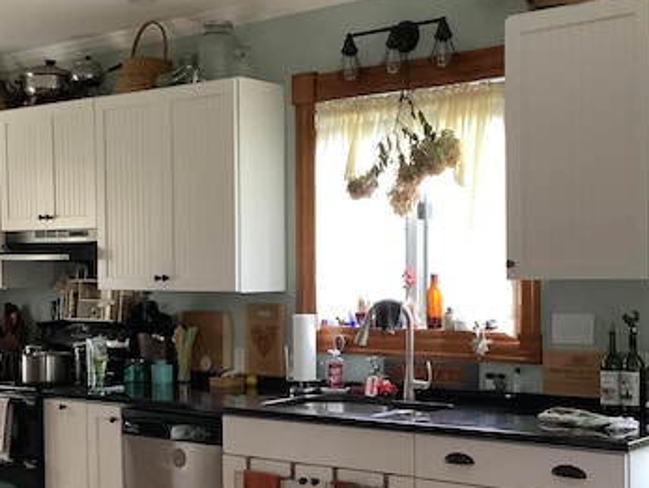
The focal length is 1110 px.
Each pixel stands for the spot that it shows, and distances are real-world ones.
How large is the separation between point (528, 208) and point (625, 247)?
385mm

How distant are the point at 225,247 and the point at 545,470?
1.92 m

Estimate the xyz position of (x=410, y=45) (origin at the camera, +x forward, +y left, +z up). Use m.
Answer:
(4.55, -0.35, 0.80)

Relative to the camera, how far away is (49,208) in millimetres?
5597

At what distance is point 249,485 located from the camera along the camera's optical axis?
4.19m

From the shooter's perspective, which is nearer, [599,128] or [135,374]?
[599,128]

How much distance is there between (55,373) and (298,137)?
1.65 meters

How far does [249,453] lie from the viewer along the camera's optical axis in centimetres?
426

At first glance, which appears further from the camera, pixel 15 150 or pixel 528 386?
pixel 15 150

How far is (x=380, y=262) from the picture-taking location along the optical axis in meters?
4.79

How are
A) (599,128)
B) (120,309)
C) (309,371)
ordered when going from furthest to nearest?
1. (120,309)
2. (309,371)
3. (599,128)

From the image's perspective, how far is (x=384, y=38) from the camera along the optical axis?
4.72 metres

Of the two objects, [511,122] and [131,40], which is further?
[131,40]

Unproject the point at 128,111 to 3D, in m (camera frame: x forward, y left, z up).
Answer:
(5.20, 0.91, 0.62)

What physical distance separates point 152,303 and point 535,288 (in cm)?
209

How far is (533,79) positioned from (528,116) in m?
0.13

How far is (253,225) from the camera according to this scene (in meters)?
4.89

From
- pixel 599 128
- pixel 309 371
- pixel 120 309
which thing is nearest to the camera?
pixel 599 128

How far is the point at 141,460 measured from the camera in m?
4.64

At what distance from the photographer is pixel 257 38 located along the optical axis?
17.0 ft

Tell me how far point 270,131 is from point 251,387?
1152 mm

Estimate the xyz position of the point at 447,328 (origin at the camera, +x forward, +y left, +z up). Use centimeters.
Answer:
(450, -50, -34)

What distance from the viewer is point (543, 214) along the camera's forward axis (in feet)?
12.7
